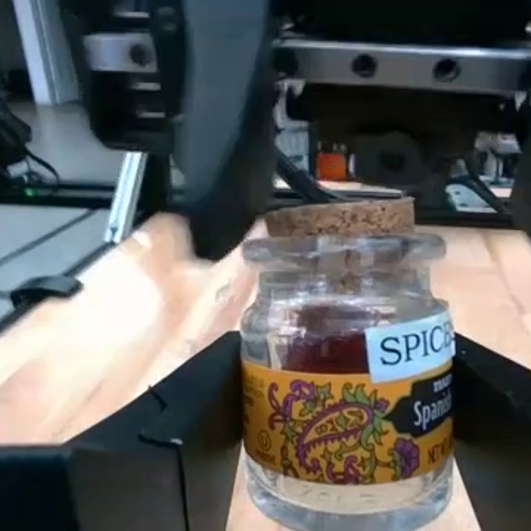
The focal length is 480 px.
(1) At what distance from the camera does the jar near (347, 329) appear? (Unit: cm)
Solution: 8.1
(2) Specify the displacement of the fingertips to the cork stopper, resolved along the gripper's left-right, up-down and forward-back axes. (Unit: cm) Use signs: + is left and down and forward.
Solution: [-0.2, -3.3, -1.1]
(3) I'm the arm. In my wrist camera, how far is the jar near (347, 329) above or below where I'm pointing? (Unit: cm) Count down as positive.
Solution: -1.7
